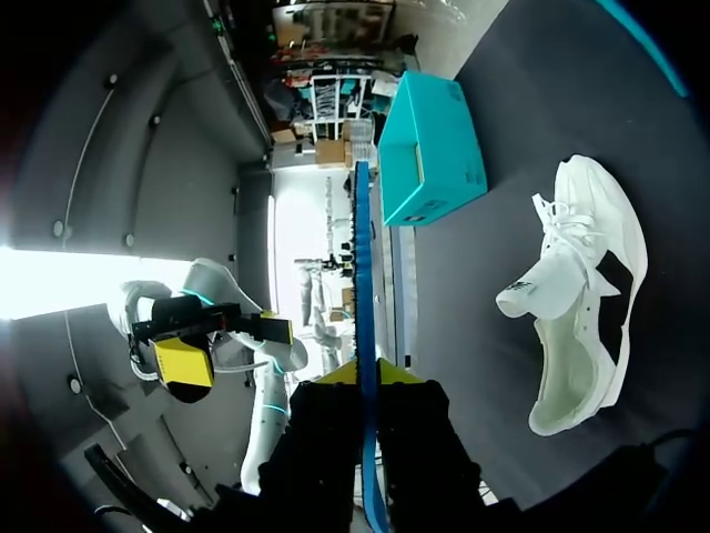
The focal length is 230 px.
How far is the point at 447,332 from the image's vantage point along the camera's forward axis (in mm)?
621

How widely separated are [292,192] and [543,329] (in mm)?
5081

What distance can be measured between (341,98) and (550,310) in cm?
392.2

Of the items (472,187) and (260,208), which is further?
(260,208)

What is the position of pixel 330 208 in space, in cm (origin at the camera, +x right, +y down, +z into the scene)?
(-72.5, -117.6, 404.3)

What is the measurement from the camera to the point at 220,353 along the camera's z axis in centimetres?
284.4

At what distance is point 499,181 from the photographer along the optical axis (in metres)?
0.351

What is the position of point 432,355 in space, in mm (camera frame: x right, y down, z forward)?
(210, 280, 740)

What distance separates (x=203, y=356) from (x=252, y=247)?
5072mm

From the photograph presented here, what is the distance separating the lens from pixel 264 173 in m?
4.480

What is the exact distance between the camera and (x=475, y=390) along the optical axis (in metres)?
0.454

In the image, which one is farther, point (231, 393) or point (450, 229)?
point (231, 393)

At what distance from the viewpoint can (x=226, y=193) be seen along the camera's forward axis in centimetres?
389.0

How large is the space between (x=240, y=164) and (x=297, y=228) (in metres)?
2.144

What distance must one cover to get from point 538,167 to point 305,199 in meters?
4.811

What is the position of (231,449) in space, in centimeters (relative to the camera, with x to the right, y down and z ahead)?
(-253.4, 319.8, 276.6)

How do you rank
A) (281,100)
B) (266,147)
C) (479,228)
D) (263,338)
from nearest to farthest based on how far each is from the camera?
(263,338), (479,228), (281,100), (266,147)

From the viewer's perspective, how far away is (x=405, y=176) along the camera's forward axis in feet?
2.421

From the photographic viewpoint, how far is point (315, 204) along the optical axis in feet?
15.013

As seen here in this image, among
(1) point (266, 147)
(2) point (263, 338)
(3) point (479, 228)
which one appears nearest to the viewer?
(2) point (263, 338)

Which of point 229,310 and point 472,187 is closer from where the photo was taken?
point 229,310

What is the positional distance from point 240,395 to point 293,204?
13.699 ft

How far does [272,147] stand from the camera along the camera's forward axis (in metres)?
4.435
